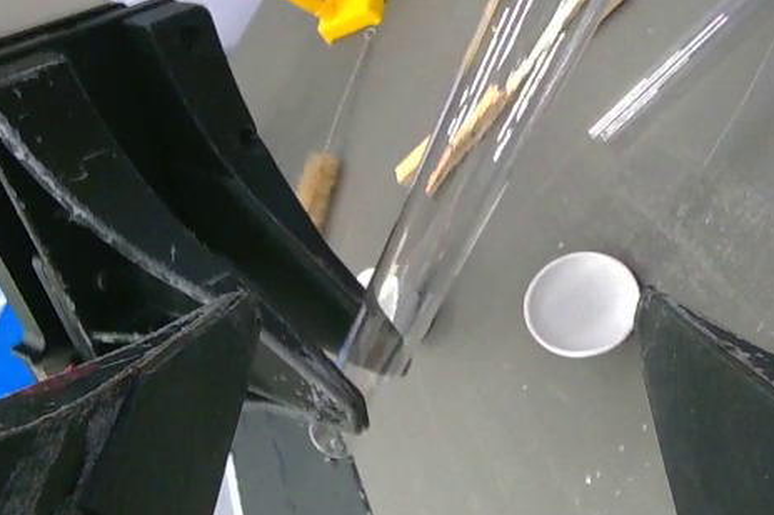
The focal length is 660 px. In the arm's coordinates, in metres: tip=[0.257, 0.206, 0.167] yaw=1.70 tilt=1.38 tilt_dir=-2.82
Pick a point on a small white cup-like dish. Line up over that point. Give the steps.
Small white cup-like dish: at (581, 302)
Where the gripper would land: (728, 393)
Error right in the picture ≈ -0.058 m
Error up in the picture ≈ 0.047 m
Picture right, in the arm's axes = (cos(yaw), sin(yaw)) = (cos(1.70), sin(1.70)) = (-0.129, 0.992)
Picture up, in the arm's axes = (-sin(yaw), cos(yaw)) = (-0.992, -0.129)
Move = error right × picture right + error up × picture up = -0.058 × (-0.129, 0.992) + 0.047 × (-0.992, -0.129) = (-0.039, -0.064) m
New position = tip + move = (0.257, 0.206) + (-0.039, -0.064) = (0.218, 0.142) m
Distance to move = √((-0.039)² + (-0.064)²) = 0.075 m
Already lined up (within 0.02 m)? 0.075 ≥ 0.02, so no
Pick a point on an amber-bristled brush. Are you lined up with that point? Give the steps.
Amber-bristled brush: at (321, 174)
Where the gripper would land: (728, 393)
Error right in the picture ≈ -0.278 m
Error up in the picture ≈ 0.193 m
Picture right, in the arm's axes = (cos(yaw), sin(yaw)) = (cos(1.70), sin(1.70)) = (-0.129, 0.992)
Picture up, in the arm's axes = (-sin(yaw), cos(yaw)) = (-0.992, -0.129)
Move = error right × picture right + error up × picture up = -0.278 × (-0.129, 0.992) + 0.193 × (-0.992, -0.129) = (-0.156, -0.301) m
New position = tip + move = (0.257, 0.206) + (-0.156, -0.301) = (0.101, -0.095) m
Distance to move = √((-0.156)² + (-0.301)²) = 0.339 m
Lined up (within 0.02 m)? 0.339 ≥ 0.02, so no
